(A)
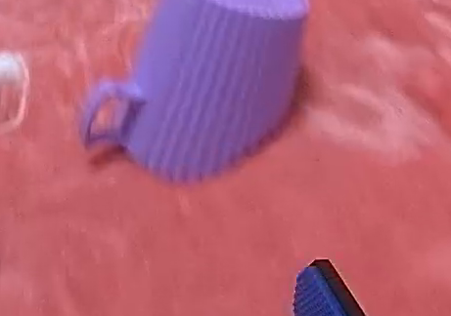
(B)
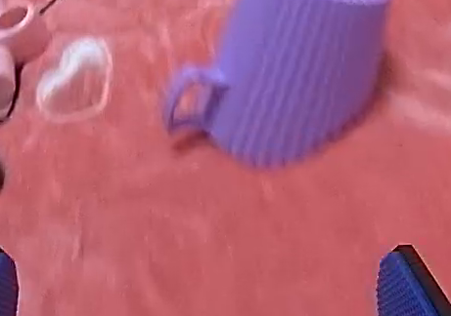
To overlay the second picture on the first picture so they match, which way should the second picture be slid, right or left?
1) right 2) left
2
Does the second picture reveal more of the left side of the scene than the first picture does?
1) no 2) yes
2
